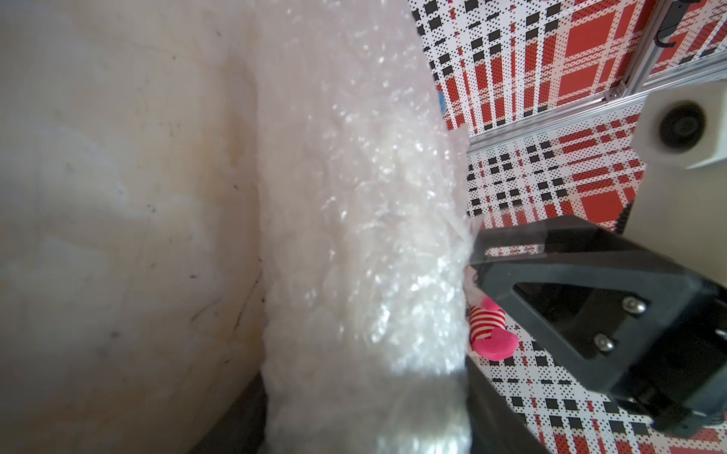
the bubble wrap near (369,98) target offset from the fingertips: 1mm to the right, 86mm up and 11mm forward
